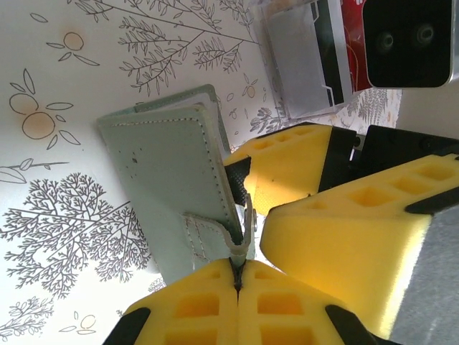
the credit cards at column 305, row 60 z distance from camera = 23 centimeters.
proximity winner point column 262, row 240 vs point column 77, row 181 = Point column 262, row 240.
depth to point column 111, row 45 = 14 centimeters.
camera range to point column 156, row 154 = 11 centimeters.
